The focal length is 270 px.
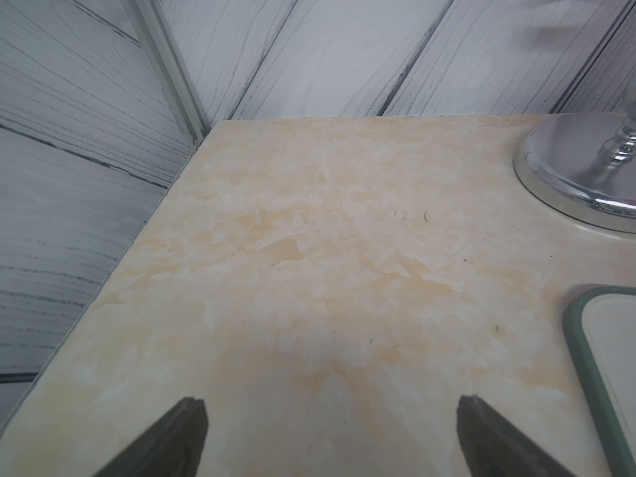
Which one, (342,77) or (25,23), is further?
(342,77)

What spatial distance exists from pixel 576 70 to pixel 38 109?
1.953ft

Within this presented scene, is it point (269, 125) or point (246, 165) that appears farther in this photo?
point (269, 125)

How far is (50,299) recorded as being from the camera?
25.7 cm

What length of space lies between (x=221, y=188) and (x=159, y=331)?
150 millimetres

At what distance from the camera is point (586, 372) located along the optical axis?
155mm

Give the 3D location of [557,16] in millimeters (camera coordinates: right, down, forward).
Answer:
(269, -234, 306)

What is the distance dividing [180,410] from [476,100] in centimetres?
44.7

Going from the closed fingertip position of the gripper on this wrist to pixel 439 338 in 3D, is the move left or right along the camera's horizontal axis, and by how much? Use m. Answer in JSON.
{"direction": "right", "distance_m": 0.081}

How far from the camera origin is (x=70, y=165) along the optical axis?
0.899ft

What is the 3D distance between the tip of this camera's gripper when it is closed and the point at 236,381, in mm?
96

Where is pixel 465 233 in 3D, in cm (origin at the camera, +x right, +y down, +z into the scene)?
(12.6, -0.4, 23.0)

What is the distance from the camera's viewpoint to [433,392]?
158mm

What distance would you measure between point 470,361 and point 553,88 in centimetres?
38.0

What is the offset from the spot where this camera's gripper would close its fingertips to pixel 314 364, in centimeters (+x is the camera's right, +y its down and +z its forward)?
(-0.2, 2.5, 7.7)

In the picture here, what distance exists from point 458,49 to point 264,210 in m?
0.307

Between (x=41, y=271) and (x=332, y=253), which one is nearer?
(x=332, y=253)

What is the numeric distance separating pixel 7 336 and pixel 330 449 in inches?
11.39

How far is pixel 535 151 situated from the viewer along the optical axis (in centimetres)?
26.9

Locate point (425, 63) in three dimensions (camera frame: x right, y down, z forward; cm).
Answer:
(13.9, -21.2, 34.9)

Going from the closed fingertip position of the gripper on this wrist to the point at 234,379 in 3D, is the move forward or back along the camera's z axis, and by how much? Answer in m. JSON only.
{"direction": "forward", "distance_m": 0.074}

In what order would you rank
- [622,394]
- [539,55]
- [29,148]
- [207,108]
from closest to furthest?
[622,394], [29,148], [539,55], [207,108]

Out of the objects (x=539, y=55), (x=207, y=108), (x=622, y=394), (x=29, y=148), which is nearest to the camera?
(x=622, y=394)

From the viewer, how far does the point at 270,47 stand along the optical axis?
13.90 inches

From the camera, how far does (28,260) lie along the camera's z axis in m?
0.241

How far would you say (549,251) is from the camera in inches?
8.41

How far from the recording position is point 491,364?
0.541 ft
